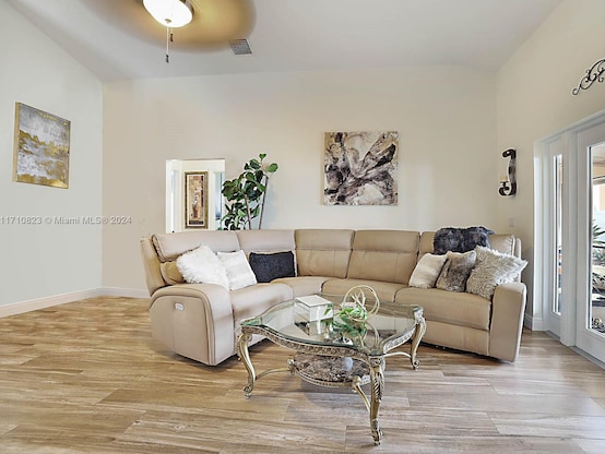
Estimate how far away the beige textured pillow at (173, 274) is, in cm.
285.0
